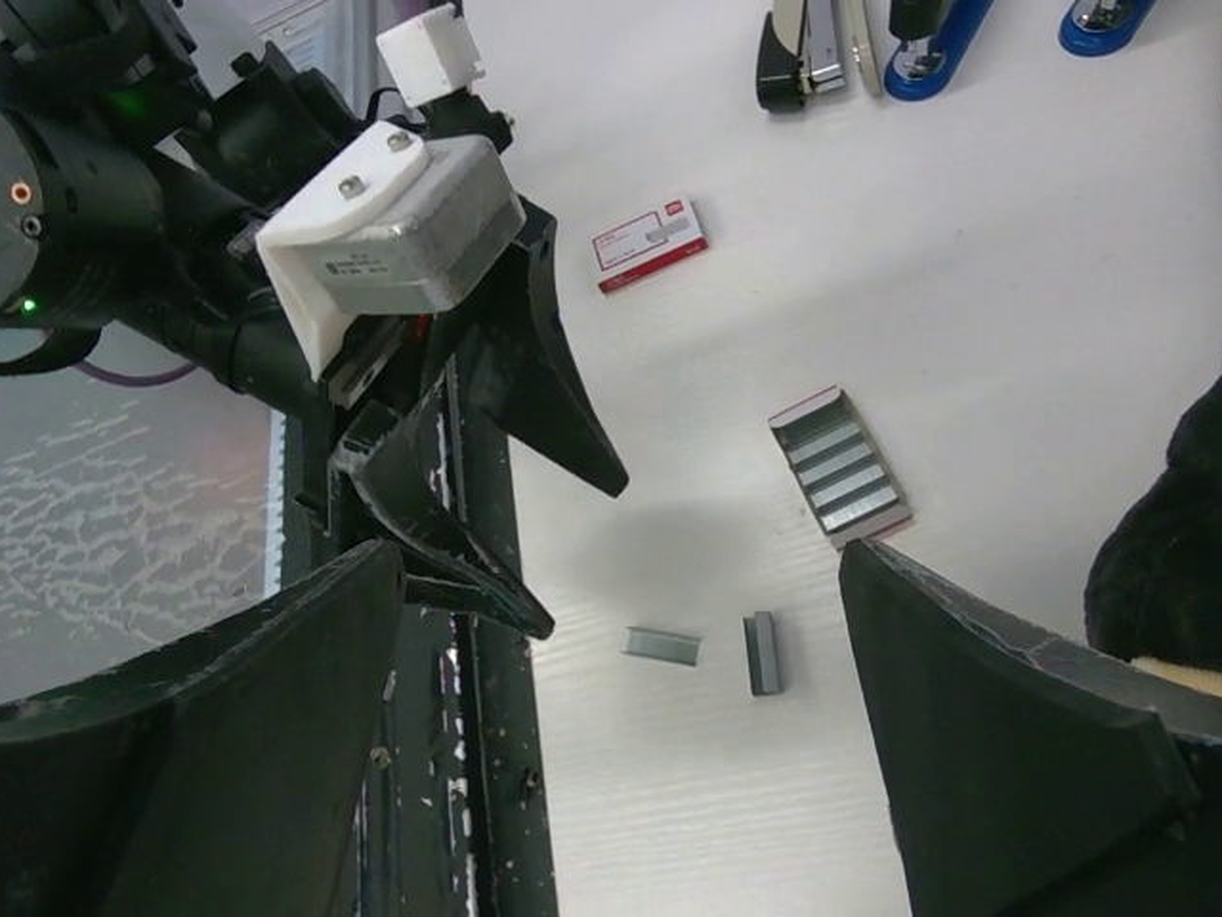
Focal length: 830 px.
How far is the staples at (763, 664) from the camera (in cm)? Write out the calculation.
Real size ≈ 3.7 cm
Edges: (758, 611), (766, 695)
Size in the image = sqrt((766 - 758)^2 + (695 - 611)^2) = 84 px
Distance = focal length * real size / size in the image = 830 * 3.7 / 84 = 36.6 cm
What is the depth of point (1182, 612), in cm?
25.7
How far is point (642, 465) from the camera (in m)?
0.442
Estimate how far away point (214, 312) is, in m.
0.254
